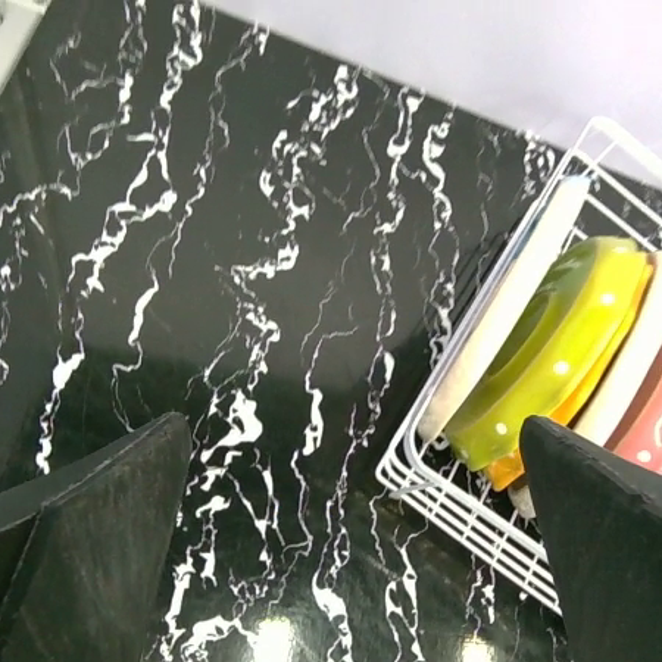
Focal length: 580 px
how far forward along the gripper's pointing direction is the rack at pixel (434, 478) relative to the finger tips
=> approximately 3.2 inches
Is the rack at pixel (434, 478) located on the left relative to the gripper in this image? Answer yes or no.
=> no
